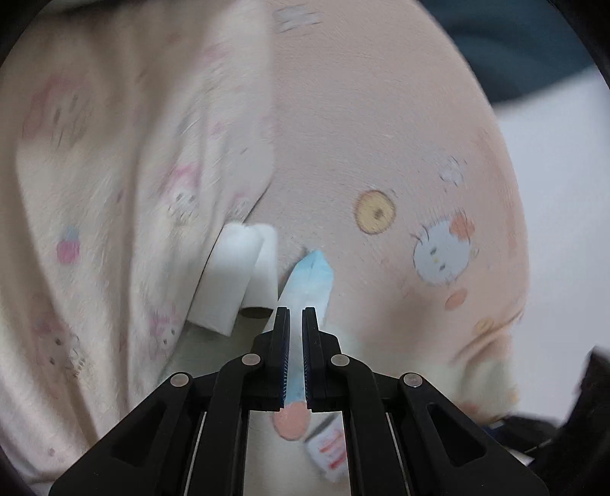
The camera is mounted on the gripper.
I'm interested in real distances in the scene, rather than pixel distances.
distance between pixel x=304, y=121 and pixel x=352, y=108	6cm
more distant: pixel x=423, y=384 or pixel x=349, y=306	Pixel x=349, y=306
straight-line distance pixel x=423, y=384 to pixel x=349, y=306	29cm
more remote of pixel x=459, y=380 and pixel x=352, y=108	Pixel x=459, y=380
